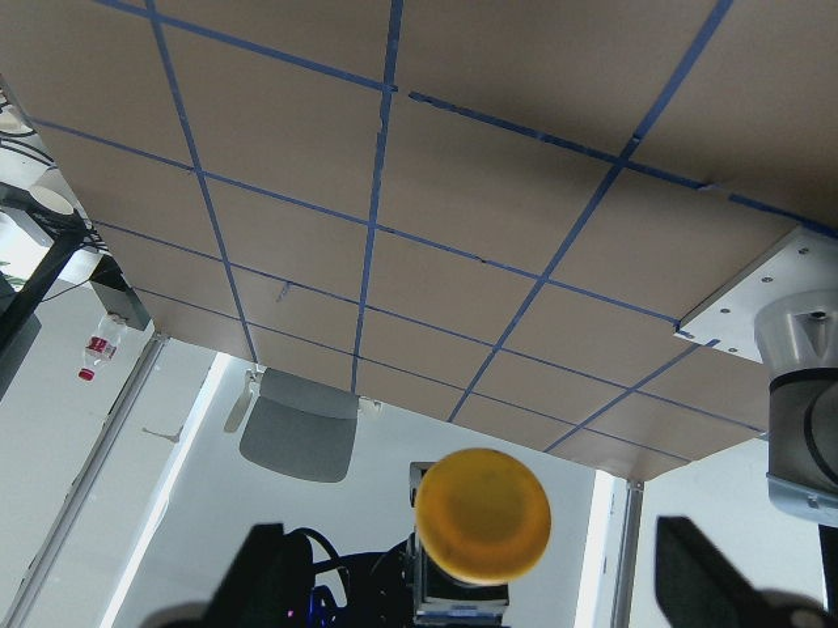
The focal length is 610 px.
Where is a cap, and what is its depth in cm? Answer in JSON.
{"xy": [483, 512], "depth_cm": 18.2}
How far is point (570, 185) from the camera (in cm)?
64.5
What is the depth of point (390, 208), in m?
0.767
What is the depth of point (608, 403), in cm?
111.1
